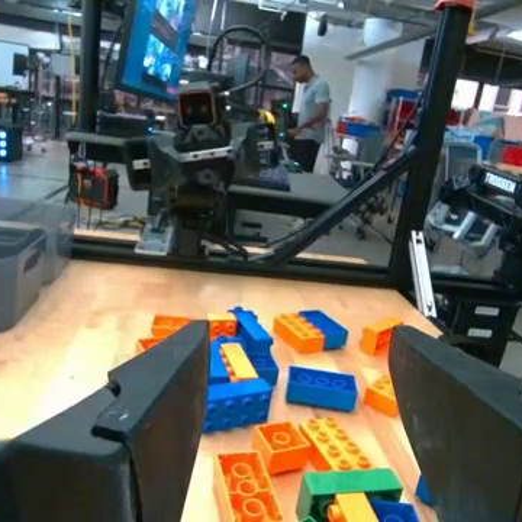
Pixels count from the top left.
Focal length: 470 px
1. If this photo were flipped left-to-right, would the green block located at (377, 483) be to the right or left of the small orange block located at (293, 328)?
left
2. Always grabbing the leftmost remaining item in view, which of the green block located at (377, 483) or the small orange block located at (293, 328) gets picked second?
the green block
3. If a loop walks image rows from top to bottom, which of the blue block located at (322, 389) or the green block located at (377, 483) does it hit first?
the blue block
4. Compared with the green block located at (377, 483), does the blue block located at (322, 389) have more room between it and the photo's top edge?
no
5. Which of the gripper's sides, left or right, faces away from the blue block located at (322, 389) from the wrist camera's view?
left
